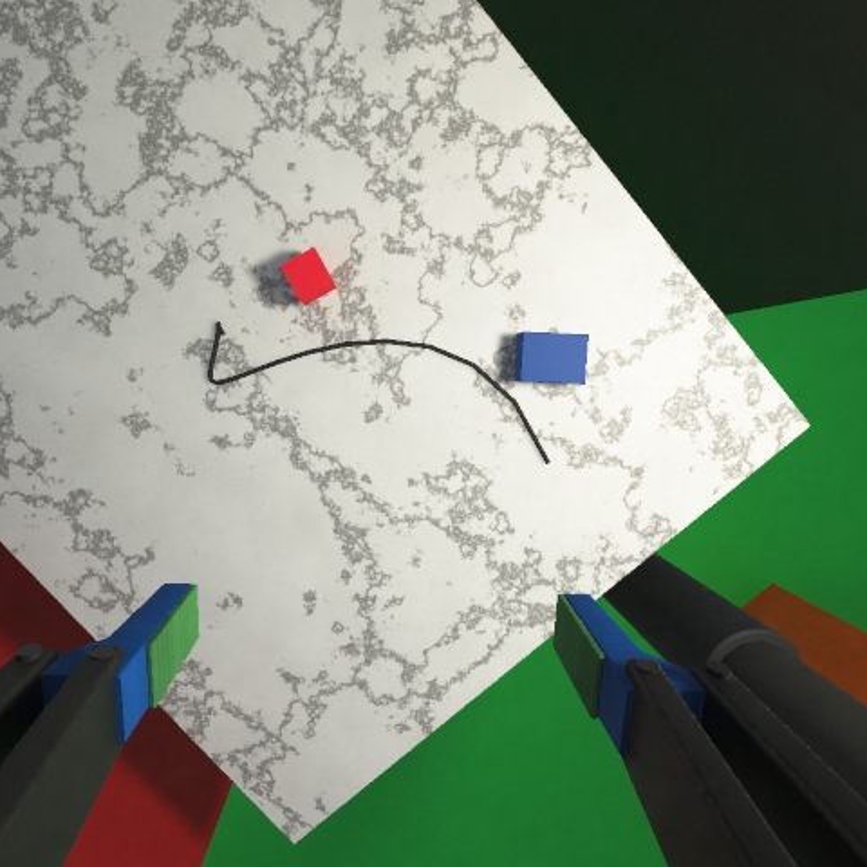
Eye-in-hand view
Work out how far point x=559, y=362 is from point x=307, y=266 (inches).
8.6

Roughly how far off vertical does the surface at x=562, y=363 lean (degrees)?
90

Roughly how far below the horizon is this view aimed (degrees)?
82

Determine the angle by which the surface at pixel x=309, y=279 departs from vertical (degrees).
89

